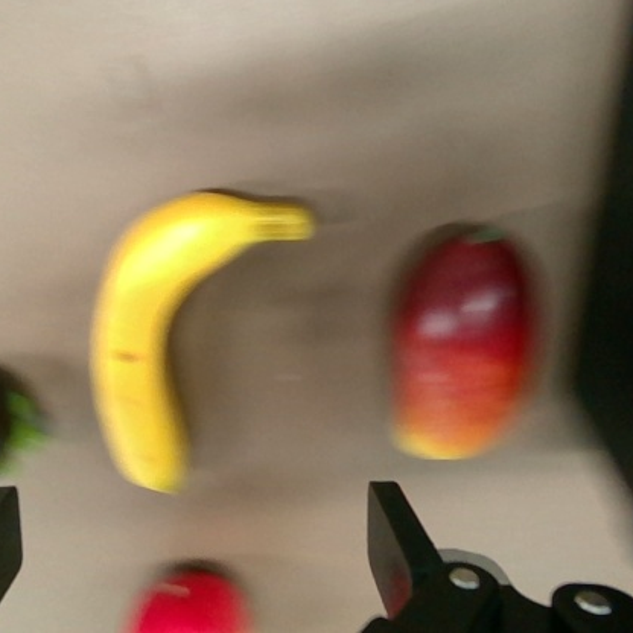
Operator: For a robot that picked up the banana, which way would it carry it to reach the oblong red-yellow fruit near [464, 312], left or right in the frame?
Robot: right
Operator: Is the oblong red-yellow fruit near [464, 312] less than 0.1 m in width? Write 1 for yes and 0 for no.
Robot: 1
